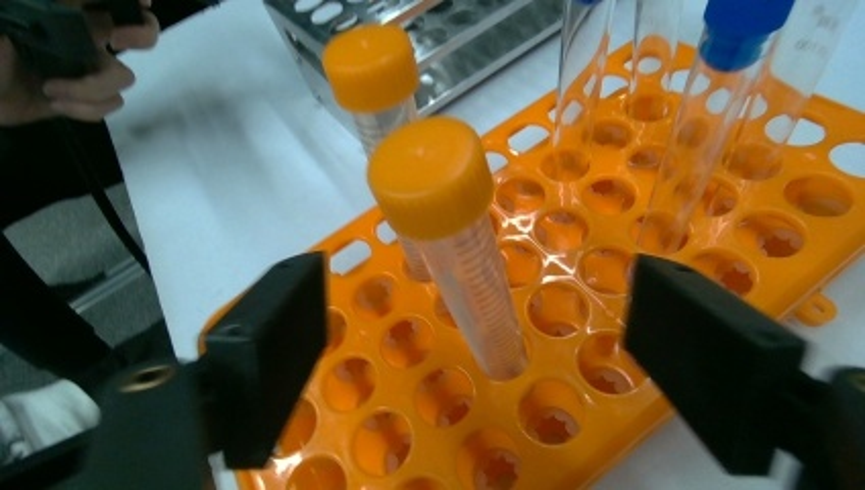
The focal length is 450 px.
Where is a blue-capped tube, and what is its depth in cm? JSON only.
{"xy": [723, 56], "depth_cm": 9.9}
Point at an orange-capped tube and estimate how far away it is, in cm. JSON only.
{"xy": [427, 172], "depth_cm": 7.1}
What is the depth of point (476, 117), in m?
0.277
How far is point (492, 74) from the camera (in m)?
0.294
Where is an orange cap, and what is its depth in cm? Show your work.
Position in the image: (368, 58)
Opposite edges: (332, 84), (413, 51)
Apparent size = sqrt((413 - 332)^2 + (84 - 51)^2) = 87 px
Physical size ≈ 1.9 cm
Depth = focal length * physical size / apparent size = 450 * 1.9 / 87 = 9.8 cm
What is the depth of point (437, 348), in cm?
14.3
